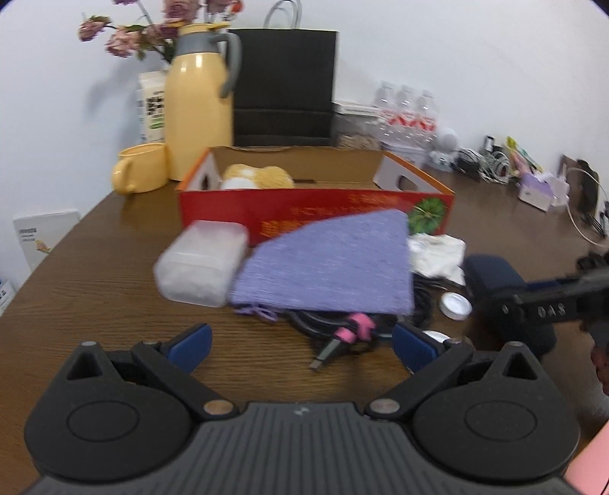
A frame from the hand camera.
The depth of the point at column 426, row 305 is 23.3 cm.
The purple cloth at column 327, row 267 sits 22.6 cm from the camera.
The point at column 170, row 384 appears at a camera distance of 6.7 cm.
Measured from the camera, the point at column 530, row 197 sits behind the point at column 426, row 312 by 36.1 cm.
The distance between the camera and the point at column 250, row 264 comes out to 25.3 cm.
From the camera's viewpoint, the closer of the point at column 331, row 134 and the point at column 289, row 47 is the point at column 289, row 47.
